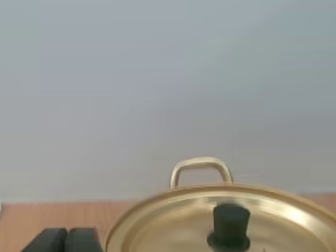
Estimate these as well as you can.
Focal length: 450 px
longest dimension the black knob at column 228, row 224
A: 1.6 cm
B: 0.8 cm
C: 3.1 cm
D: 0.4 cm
C
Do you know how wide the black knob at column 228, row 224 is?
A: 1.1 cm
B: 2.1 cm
B
